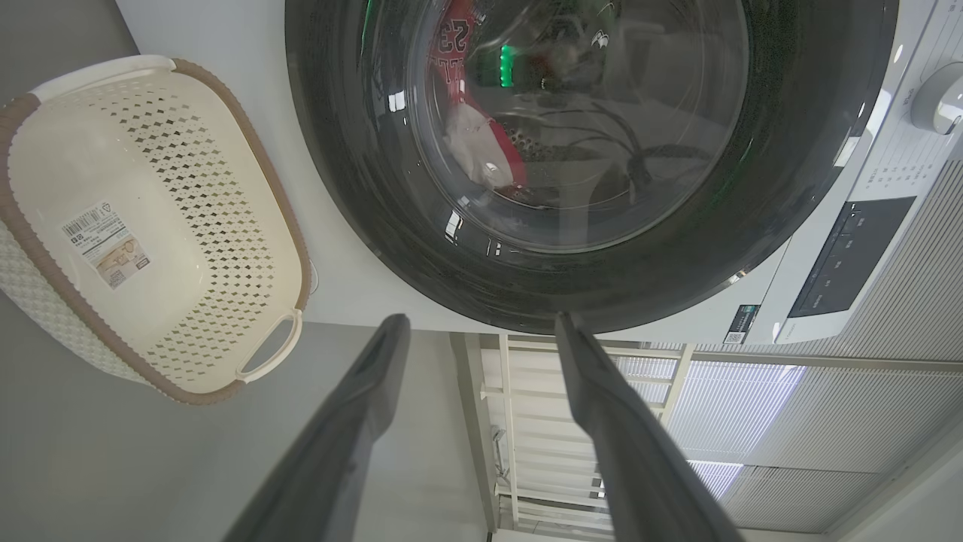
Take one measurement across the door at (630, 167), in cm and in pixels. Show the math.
True size ≈ 43.0 cm
Opposite edges: (317, 167), (839, 167)
Size in the image = 839 - 317 = 522 px
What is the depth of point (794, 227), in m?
0.292
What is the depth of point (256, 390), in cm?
54.1
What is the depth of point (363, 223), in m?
0.365
